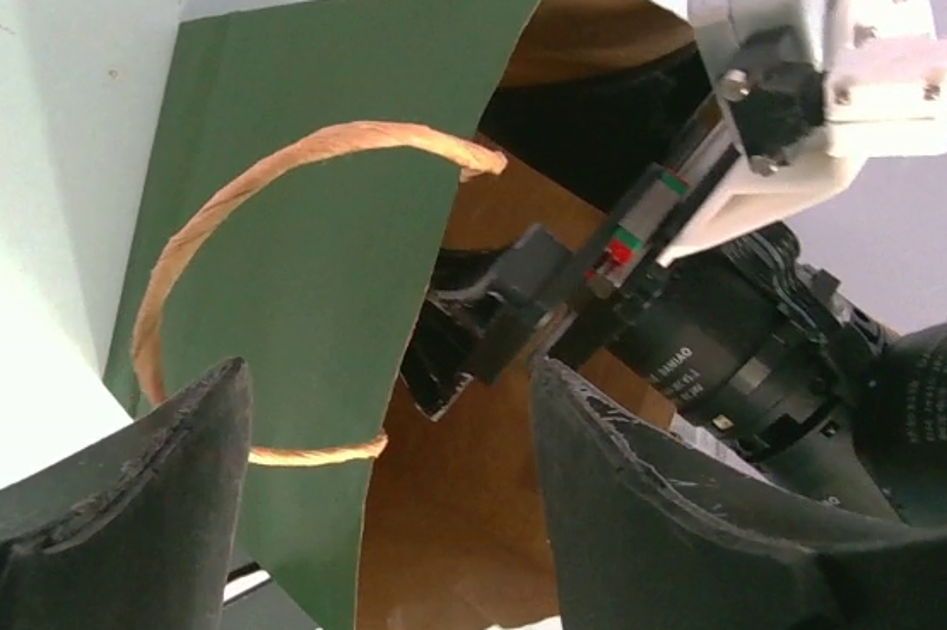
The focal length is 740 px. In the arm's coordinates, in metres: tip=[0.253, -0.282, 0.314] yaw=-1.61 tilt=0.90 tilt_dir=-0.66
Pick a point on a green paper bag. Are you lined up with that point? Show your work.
Green paper bag: pixel (354, 207)
Going straight down, the gripper lands at: (55, 237)
Error right in the image ≈ 0.038 m
Error up in the image ≈ 0.028 m
Image right, in the arm's axes = (cos(yaw), sin(yaw)) = (cos(-1.61), sin(-1.61)) = (-0.039, -0.999)
Image up, in the arm's axes = (-sin(yaw), cos(yaw)) = (0.999, -0.039)
Move = error right × image right + error up × image up = 0.038 × (-0.039, -0.999) + 0.028 × (0.999, -0.039) = (0.026, -0.039) m
Goal = tip + move = (0.253, -0.282) + (0.026, -0.039) = (0.279, -0.321) m
Length of the move = √(0.026² + (-0.039)²) = 0.047 m
Lined up (within 0.02 m)? 0.047 ≥ 0.02, so no
